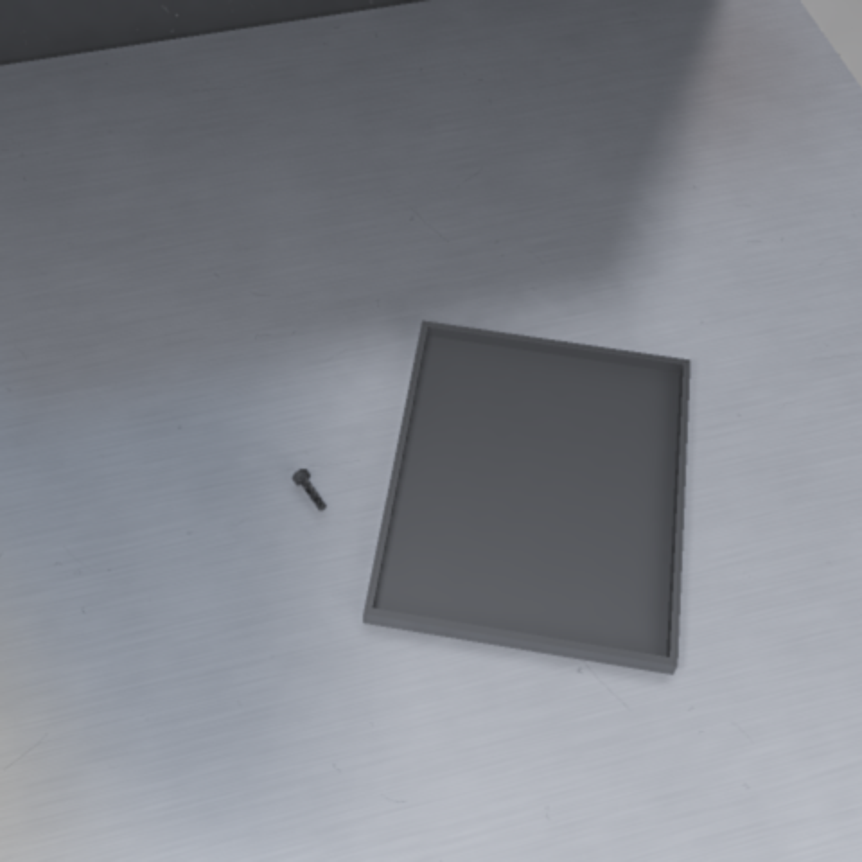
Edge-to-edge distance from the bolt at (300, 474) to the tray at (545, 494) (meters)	0.035 m
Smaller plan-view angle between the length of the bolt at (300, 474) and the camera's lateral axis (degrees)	57°
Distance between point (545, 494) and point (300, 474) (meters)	0.152 m
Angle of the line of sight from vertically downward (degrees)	34°
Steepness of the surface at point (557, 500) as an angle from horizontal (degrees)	0°
